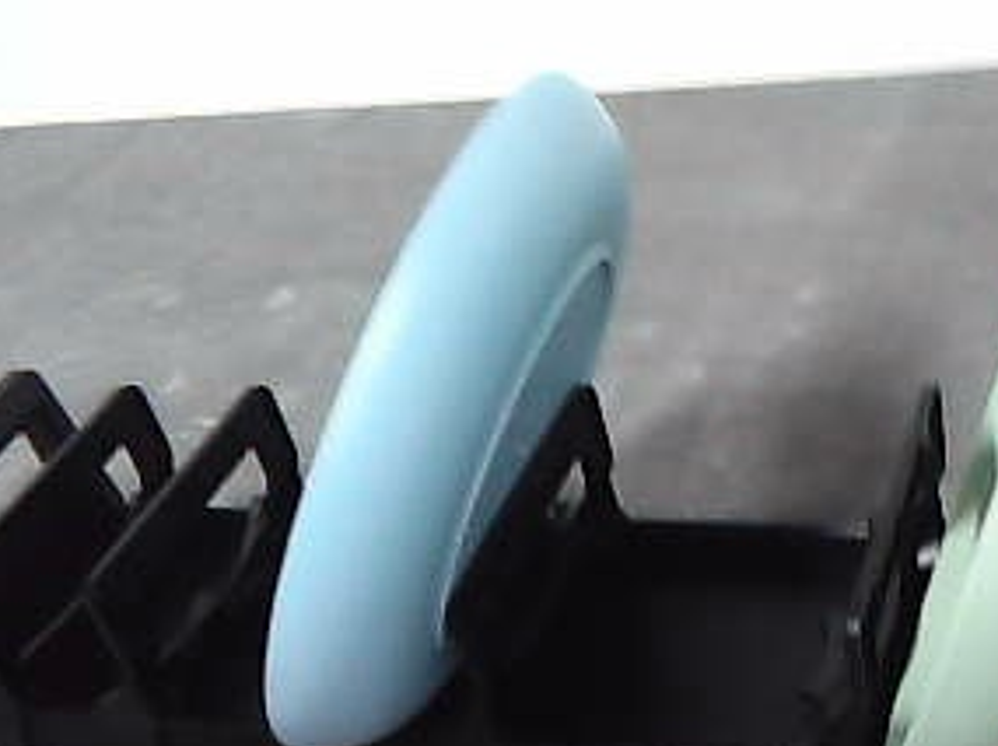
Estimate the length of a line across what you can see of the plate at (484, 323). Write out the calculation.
True span ≈ 18.2 cm
Edges: (292, 743), (594, 100)
Span in pixels = √((594 − 292)² + (743 − 100)²) = 710 px
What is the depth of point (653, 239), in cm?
70.5
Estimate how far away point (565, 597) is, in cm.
49.9
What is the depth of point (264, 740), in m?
0.482
